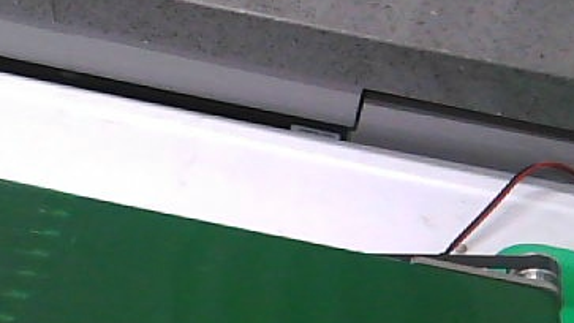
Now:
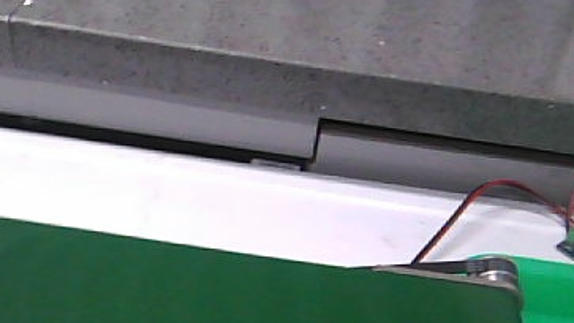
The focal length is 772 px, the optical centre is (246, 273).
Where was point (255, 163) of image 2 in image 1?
[294, 130]
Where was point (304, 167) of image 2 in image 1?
[344, 135]
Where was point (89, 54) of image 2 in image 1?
[129, 12]
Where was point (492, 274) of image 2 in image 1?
[533, 273]
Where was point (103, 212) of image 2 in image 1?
[138, 177]
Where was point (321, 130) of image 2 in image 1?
[365, 100]
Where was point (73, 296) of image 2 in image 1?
[106, 275]
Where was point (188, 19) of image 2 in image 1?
out of view
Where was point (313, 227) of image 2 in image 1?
[350, 202]
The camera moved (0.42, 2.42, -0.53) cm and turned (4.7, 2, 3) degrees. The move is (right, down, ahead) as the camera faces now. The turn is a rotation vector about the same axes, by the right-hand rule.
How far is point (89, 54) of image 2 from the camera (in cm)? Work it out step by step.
Match in image 1: (129, 12)
Lens distortion: small
With the camera's turn undone = (129, 12) rotated by (-4.7, -2, -3) degrees = (93, 86)
Parallax in y = 86 − 54 = 32 px
Pixels from centre = 86 − 273 = -187 px
Depth = (focal length × move down − pixels from centre × move ahead) ÷ parallax = (772 × 2.42 − (-187) × (-0.53)) ÷ 32 = (1868.24 − 99.11) ÷ 32 = 1769.13 ÷ 32 = 55.3 cm
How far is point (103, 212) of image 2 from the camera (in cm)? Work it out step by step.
Match in image 1: (138, 177)
Lens distortion: small
With the camera's turn undone = (138, 177) rotated by (-4.7, -2, -3) degrees = (108, 247)
Parallax in y = 247 − 212 = 35 px
Pixels from centre = 247 − 273 = -26 px
Depth = (focal length × move down − pixels from centre × move ahead) ÷ parallax = (772 × 2.42 − (-26) × (-0.53)) ÷ 35 = (1868.24 − 13.78) ÷ 35 = 1854.46 ÷ 35 = 53.0 cm
